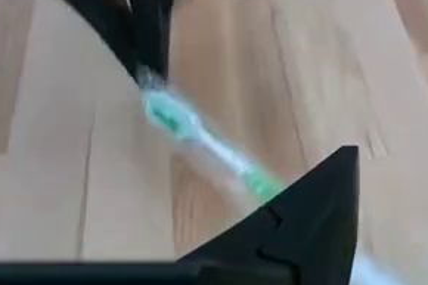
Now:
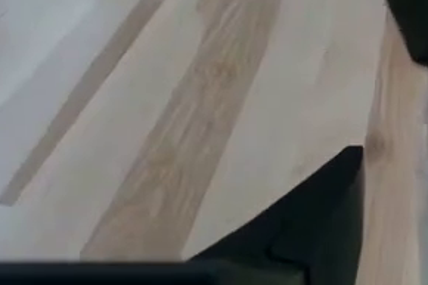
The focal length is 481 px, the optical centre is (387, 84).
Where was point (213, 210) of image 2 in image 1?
[30, 82]
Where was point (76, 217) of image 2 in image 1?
out of view
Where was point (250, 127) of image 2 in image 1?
[47, 11]
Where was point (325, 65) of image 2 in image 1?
out of view
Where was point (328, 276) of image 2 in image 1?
on the gripper
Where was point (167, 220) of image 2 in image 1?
out of view
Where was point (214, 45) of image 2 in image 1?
out of view
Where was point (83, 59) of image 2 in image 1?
out of view
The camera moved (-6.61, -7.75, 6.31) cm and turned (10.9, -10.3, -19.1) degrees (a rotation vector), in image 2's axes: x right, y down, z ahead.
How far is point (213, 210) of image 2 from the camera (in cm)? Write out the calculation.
Match in image 1: (30, 82)
Lens distortion: small
With the camera's turn undone = (30, 82) rotated by (-10.9, 10.3, 19.1) degrees = (153, 77)
Parallax in y = 77 − 210 = -133 px
Pixels from centre = 77 − 84 = -7 px
Depth = (focal length × move down − pixels from centre × move ahead) ÷ parallax = (481 × (-7.75) − (-7) × 6.31) ÷ (-133) = (-3727.75 − (-44.17)) ÷ (-133) = -3683.58 ÷ (-133) = 27.7 cm
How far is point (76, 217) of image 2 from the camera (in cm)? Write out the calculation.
Match in image 1: out of view, so can't triangulate
Estimated depth ≈ 25.0 cm
